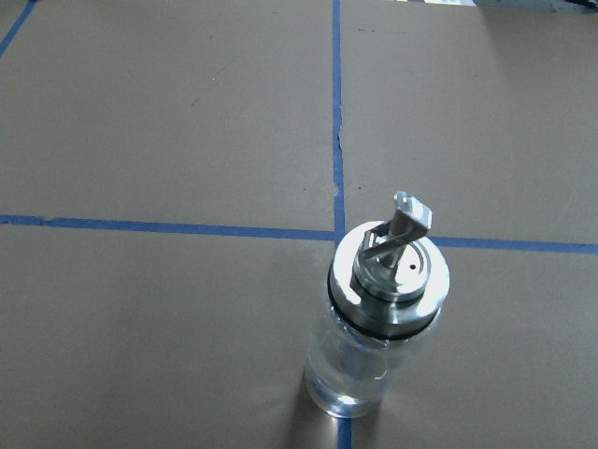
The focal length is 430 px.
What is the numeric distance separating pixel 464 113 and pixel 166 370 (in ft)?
1.348

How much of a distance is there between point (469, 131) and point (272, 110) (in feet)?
0.723

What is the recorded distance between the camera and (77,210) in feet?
1.287

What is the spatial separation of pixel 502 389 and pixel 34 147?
0.476 metres

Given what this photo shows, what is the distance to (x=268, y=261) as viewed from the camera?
0.376 metres

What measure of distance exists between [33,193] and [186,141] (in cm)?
14.9

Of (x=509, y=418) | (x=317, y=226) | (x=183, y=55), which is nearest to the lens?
(x=509, y=418)

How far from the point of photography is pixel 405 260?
18.3cm

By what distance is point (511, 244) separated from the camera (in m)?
0.400

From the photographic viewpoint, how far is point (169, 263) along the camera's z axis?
369 mm

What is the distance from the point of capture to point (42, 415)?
298mm

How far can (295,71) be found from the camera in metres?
0.518

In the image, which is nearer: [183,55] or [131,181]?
[131,181]

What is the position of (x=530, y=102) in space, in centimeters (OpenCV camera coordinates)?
(27.4, -14.4, 51.4)

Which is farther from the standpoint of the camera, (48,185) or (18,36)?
(18,36)

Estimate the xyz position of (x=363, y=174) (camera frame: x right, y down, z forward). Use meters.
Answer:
(0.064, -0.049, 0.437)

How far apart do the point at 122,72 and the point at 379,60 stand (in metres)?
0.309

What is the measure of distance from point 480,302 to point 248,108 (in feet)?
1.013

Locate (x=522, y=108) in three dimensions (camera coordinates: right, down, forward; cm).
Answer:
(26.1, -13.4, 50.7)

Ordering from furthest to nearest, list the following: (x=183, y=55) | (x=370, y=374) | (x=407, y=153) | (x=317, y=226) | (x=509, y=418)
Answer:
1. (x=183, y=55)
2. (x=407, y=153)
3. (x=317, y=226)
4. (x=509, y=418)
5. (x=370, y=374)

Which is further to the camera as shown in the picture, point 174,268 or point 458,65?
point 458,65

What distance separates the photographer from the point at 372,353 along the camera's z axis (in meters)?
0.205

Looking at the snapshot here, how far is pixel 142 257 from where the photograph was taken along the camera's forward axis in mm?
370
